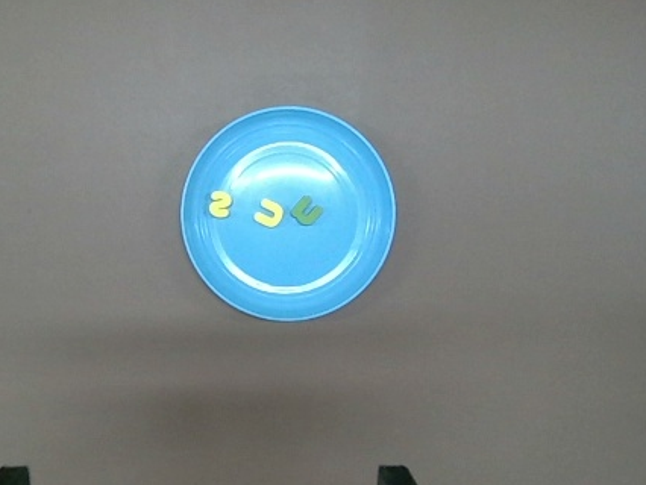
What's the minimum gripper opening that fits around the blue plate?
(A) 122 mm
(B) 197 mm
=> B
Give me the range from the camera to the blue plate.
(A) 557 mm
(B) 367 mm
=> A
